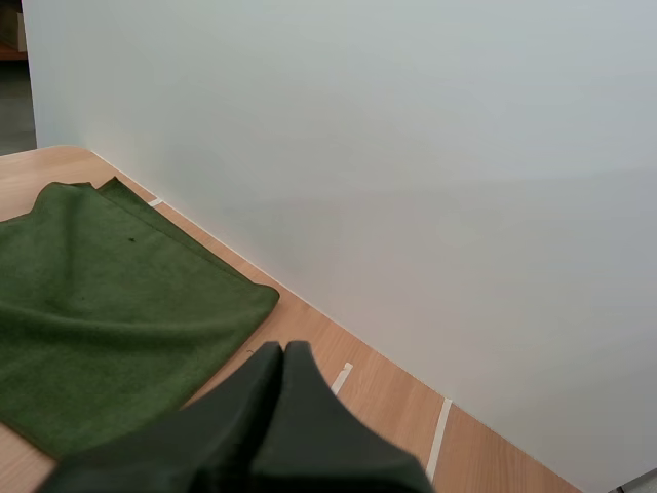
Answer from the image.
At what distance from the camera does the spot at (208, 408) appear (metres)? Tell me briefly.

In camera coordinates, the spot at (208, 408) has a depth of 0.072 metres.

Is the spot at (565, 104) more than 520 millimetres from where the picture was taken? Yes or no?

no

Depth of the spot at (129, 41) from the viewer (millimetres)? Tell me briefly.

Along the camera's viewing axis, the spot at (129, 41) is 606 millimetres out.

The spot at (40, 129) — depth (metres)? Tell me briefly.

The estimated depth of the spot at (40, 129) from the camera is 0.799 metres.

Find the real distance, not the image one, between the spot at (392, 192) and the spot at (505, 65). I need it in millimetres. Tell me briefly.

The distance from the spot at (392, 192) to the spot at (505, 65) is 194 millimetres.

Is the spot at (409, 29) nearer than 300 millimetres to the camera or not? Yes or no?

no

